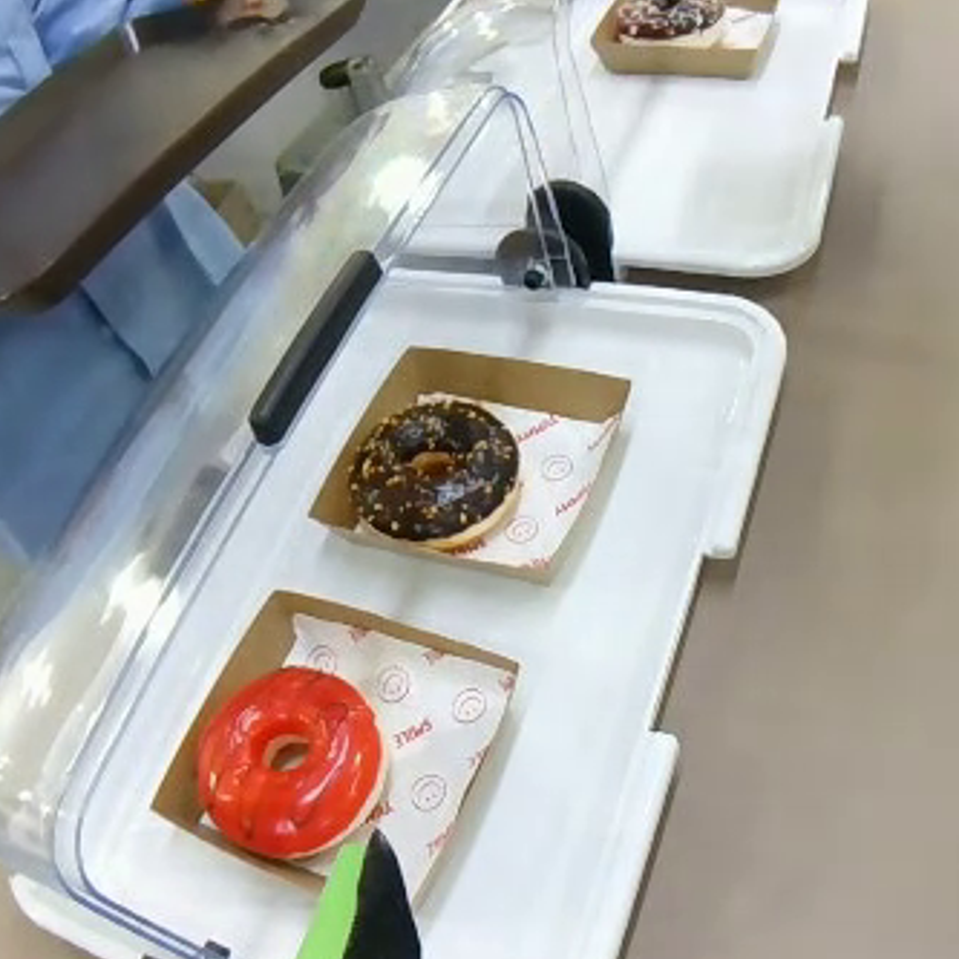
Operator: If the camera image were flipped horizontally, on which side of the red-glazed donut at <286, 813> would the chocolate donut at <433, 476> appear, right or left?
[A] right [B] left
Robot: B
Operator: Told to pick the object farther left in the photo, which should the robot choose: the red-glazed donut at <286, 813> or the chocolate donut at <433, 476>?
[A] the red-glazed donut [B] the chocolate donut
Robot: A
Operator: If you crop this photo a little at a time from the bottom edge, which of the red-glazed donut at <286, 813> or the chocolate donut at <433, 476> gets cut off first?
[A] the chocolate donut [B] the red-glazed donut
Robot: B
